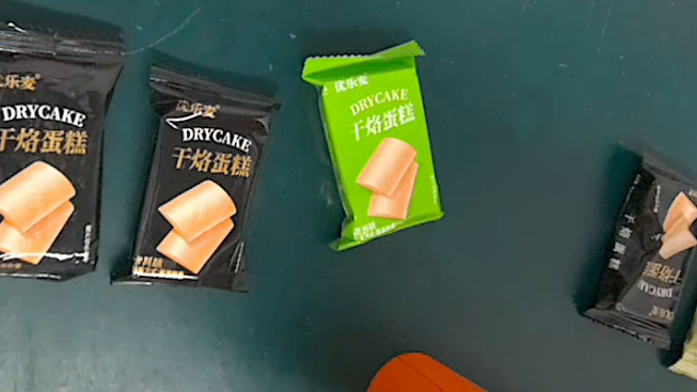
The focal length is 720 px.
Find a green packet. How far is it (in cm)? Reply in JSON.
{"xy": [373, 112], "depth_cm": 28.7}
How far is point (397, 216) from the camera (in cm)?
29.5
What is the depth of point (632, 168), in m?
0.36
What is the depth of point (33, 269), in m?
0.24
